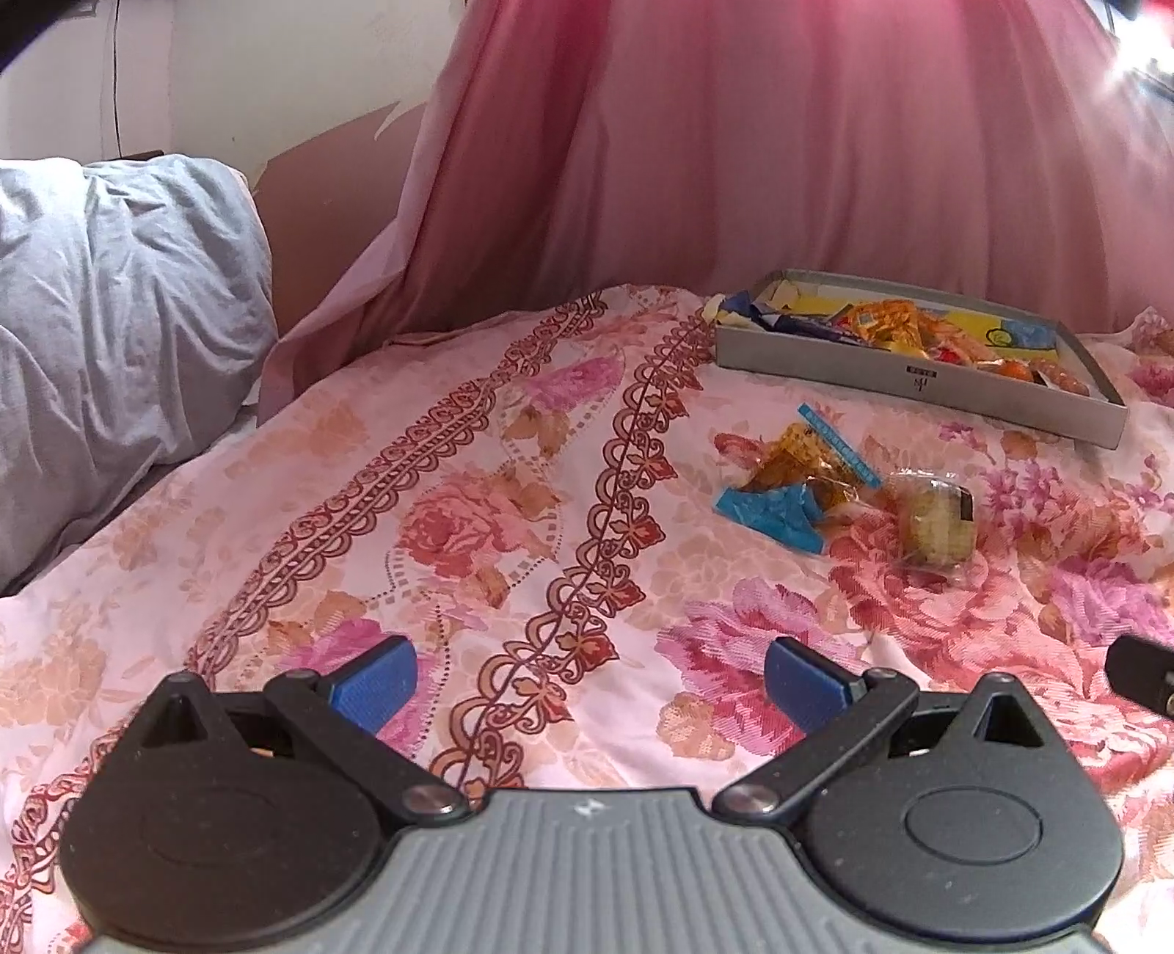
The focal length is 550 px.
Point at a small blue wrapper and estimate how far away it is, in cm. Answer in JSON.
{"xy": [784, 514], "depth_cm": 31.3}
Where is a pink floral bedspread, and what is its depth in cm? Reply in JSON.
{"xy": [503, 494], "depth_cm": 36.0}
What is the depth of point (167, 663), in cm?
24.0
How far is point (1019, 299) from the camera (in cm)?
53.4
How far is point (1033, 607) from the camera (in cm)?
25.0
